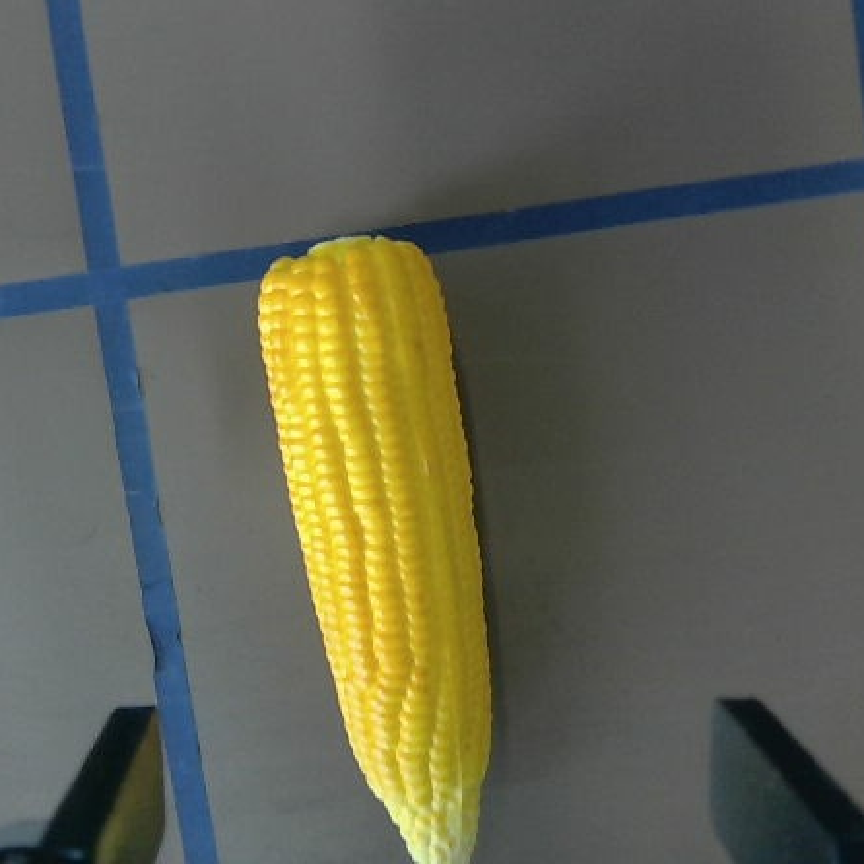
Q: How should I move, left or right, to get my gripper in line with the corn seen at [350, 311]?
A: left
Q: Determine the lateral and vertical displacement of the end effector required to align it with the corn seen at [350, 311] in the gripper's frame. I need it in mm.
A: left by 15 and up by 73
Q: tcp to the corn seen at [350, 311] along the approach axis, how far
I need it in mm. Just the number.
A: 74
